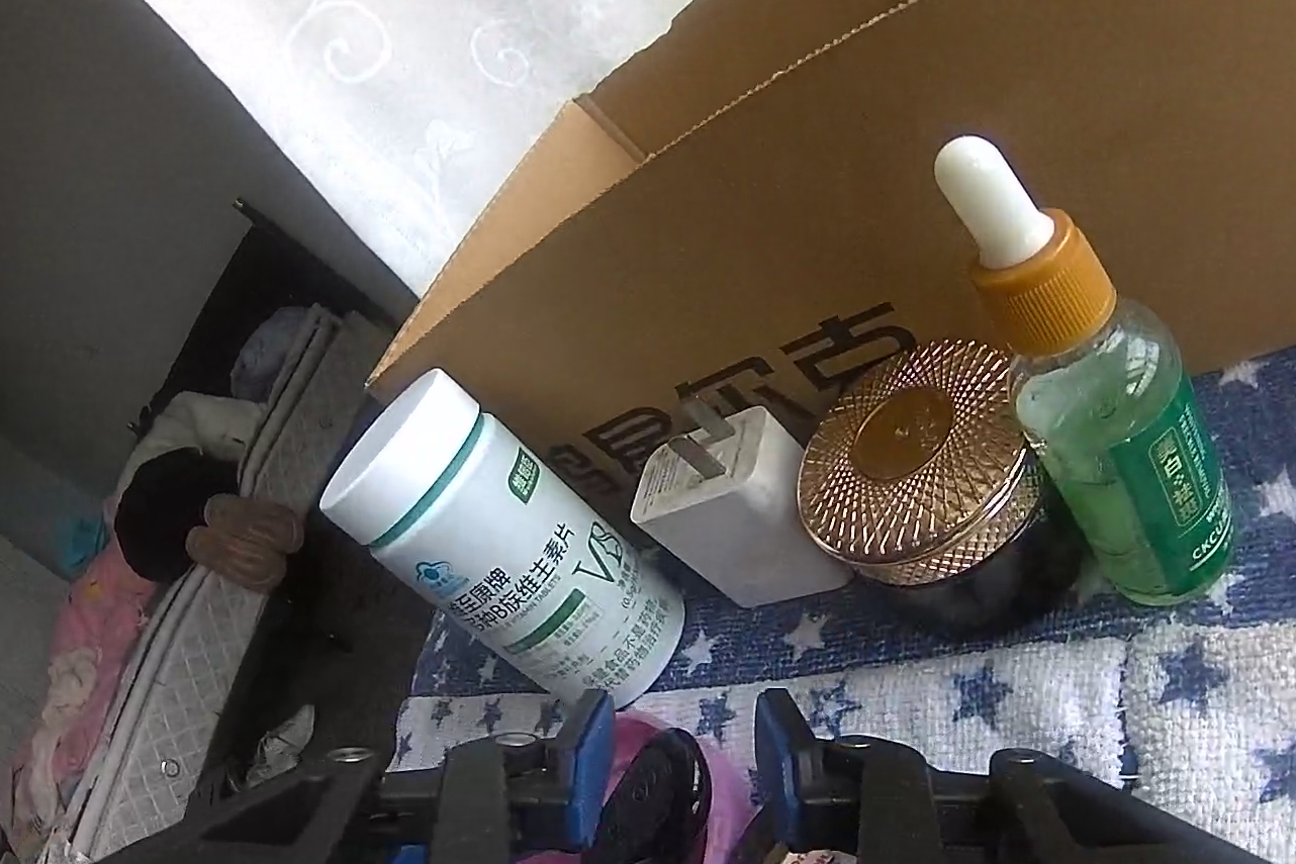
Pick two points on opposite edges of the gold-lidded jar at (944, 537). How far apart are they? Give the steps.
True span ≈ 6.4 cm
Opposite edges: (876, 367), (982, 633)
Apparent span = √((982 − 876)² + (633 − 367)²) = 286 px
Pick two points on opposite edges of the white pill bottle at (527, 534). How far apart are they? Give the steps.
True span ≈ 4.8 cm
Opposite edges: (455, 620), (568, 487)
Apparent span = √((568 − 455)² + (620 − 487)²) = 175 px
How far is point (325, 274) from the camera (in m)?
2.013
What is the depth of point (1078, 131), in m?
0.111
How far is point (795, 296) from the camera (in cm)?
16.3
